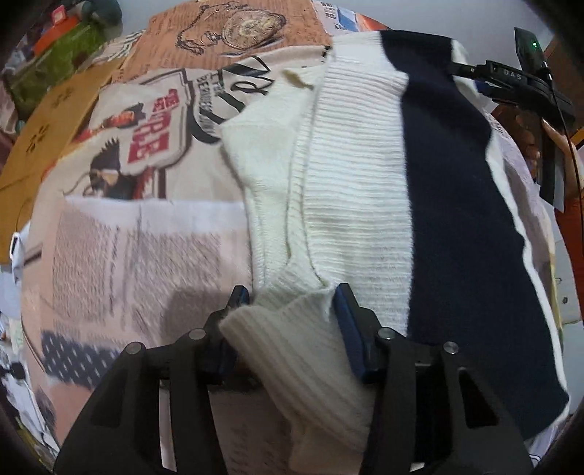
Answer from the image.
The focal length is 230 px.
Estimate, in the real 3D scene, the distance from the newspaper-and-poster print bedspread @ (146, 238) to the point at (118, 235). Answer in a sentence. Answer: Taking depth into account, the newspaper-and-poster print bedspread @ (146, 238) and the point at (118, 235) are 0.026 meters apart.
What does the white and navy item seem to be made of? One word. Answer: Fabric
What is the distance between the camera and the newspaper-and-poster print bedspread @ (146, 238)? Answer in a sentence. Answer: Along the camera's viewing axis, the newspaper-and-poster print bedspread @ (146, 238) is 0.122 meters out.
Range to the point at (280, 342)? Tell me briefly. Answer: The scene depth at the point at (280, 342) is 0.080 meters.
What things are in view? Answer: White and navy cloth, printed bedspread, black grippers
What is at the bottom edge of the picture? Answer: Black gripper fingers
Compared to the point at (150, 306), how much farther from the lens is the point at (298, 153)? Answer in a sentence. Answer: Depth-wise, the point at (298, 153) exceeds the point at (150, 306) by 0.028 meters.
